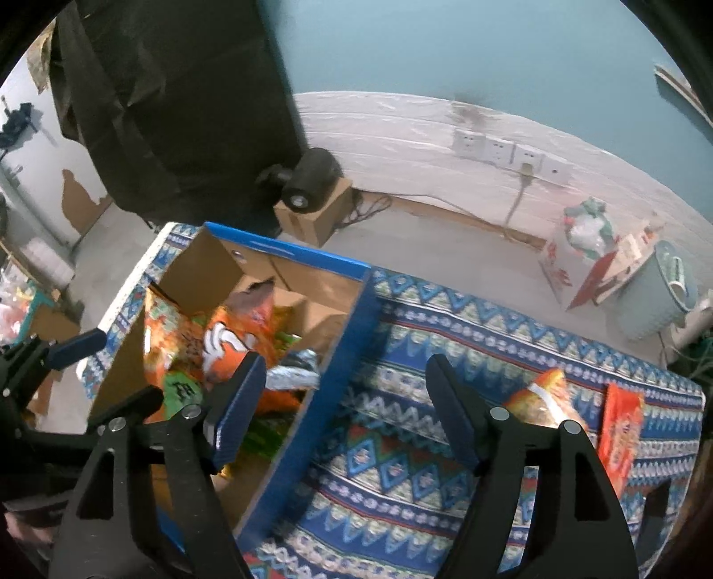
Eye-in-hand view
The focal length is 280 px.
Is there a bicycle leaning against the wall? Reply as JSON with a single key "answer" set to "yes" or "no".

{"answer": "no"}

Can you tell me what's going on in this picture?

Black robot grippers reach over a table with a blue patterned cloth, where a cardboard box holds colourful snack-like packets and a couple more packets lie outside it.

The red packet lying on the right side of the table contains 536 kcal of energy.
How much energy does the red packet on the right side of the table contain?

536 kcal

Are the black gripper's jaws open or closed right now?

The gripper's jaws are open.

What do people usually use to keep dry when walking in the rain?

An umbrella or raincoat

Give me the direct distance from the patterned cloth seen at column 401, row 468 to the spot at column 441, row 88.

~30.4 in

